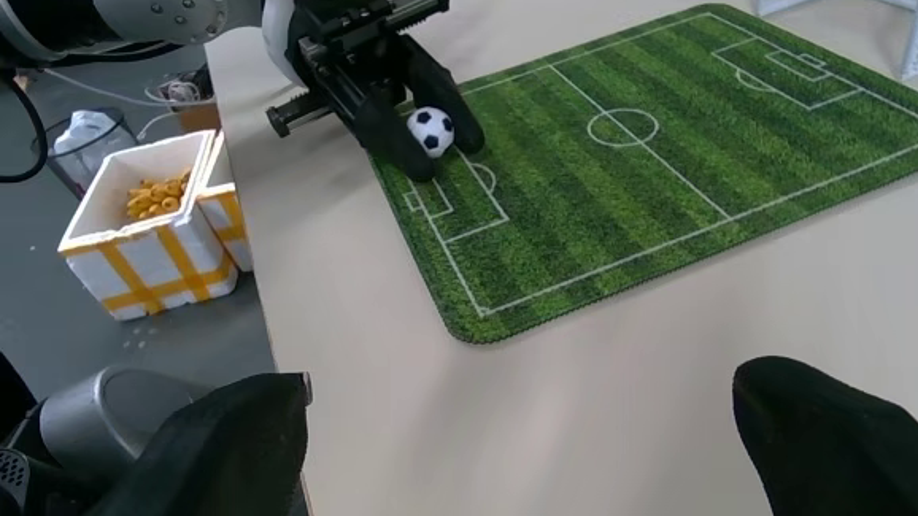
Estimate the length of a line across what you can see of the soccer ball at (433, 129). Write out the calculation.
Actual size ~ 2.2 cm
Opposite edges: (418, 110), (447, 147)
Apparent size = sqrt((447 - 418)**2 + (147 - 110)**2) = 47 px
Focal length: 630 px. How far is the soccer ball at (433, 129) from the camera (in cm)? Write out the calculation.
Distance from the camera = focal length * actual size / apparent size = 630 * 2.2 / 47 = 29.5 cm
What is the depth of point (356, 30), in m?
0.295
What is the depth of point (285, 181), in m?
0.322
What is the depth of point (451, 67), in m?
0.380
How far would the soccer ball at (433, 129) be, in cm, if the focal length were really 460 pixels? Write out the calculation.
Distance from the camera = focal length * actual size / apparent size = 460 * 2.2 / 47 = 21.5 cm
